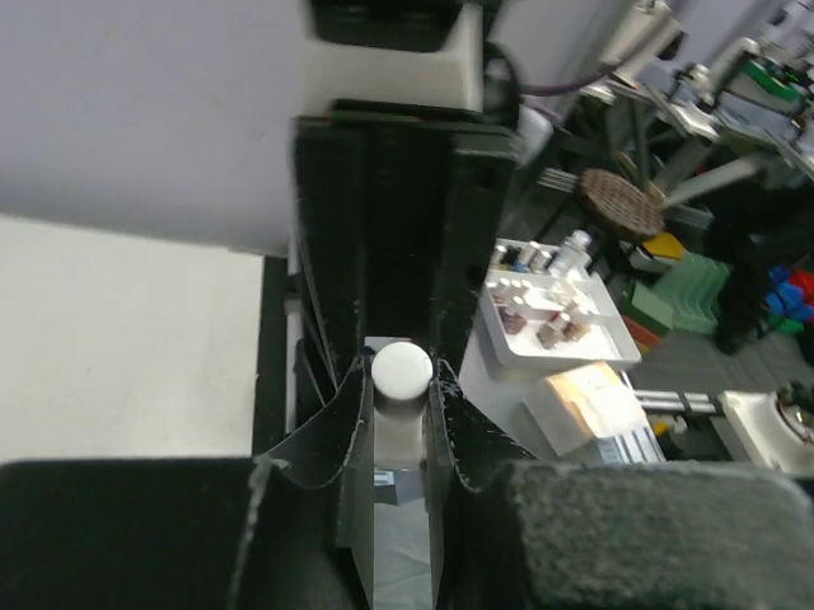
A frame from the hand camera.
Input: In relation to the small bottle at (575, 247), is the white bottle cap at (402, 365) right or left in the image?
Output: left
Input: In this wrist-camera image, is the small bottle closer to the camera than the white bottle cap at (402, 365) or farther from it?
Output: farther
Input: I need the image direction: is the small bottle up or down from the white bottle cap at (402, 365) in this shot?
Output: up
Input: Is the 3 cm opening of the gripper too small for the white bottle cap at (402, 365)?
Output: no
